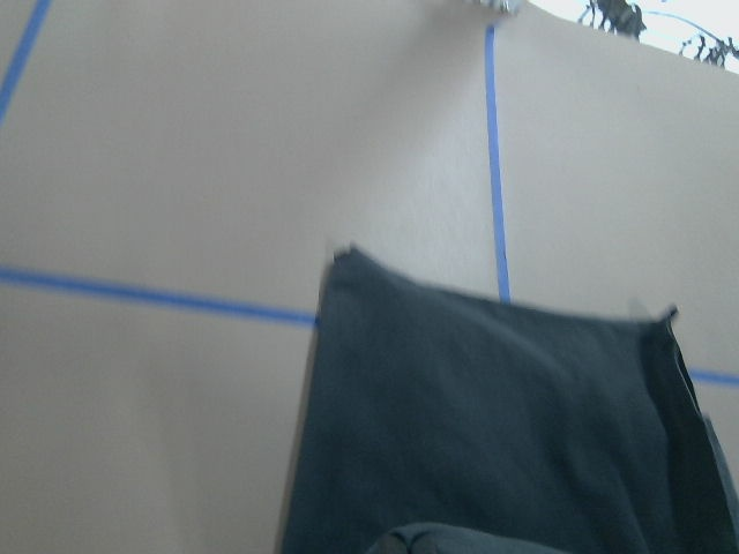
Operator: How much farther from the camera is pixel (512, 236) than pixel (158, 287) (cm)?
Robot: Relative to pixel (158, 287), pixel (512, 236) is further back by 10 cm.
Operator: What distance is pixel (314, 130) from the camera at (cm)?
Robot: Measured from the camera, pixel (314, 130) is 46 cm away.
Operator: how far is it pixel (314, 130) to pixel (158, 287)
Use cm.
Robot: The estimated distance from pixel (158, 287) to pixel (314, 130) is 19 cm.
